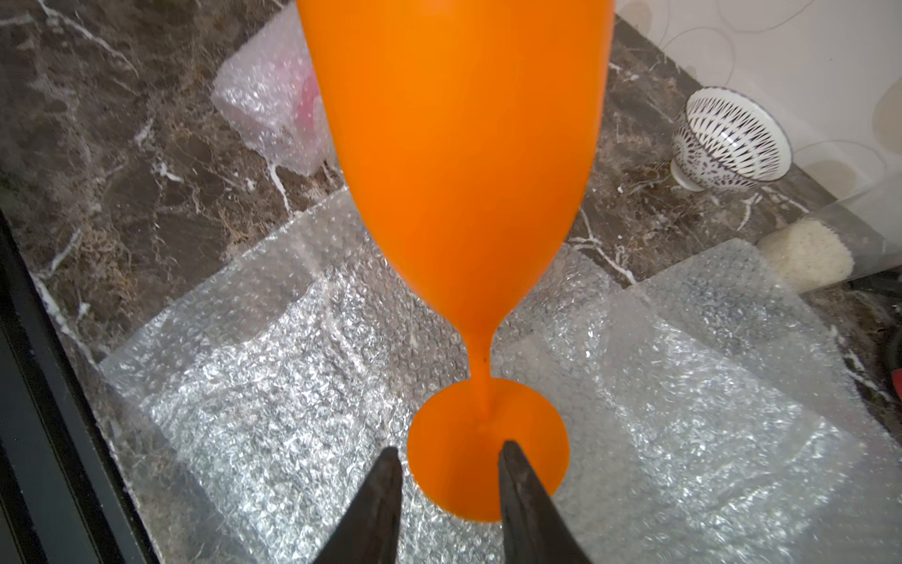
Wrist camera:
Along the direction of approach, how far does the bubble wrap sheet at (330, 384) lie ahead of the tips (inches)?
4.5 in
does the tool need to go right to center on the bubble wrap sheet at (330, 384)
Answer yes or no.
no
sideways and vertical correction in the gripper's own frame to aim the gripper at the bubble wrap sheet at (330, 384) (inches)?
left: 3.5 in, down: 3.2 in
